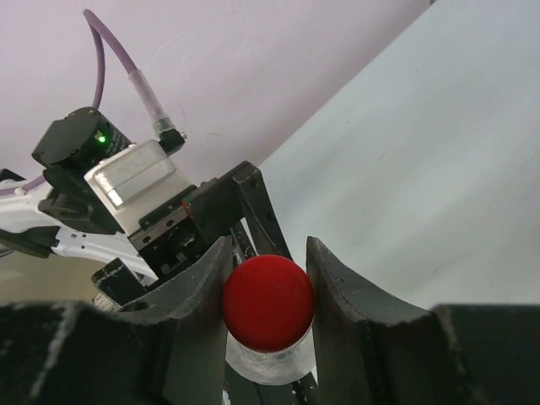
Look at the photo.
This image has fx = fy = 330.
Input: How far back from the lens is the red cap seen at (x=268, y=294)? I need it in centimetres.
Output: 10.4 centimetres
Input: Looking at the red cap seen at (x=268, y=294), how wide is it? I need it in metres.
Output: 0.029 metres
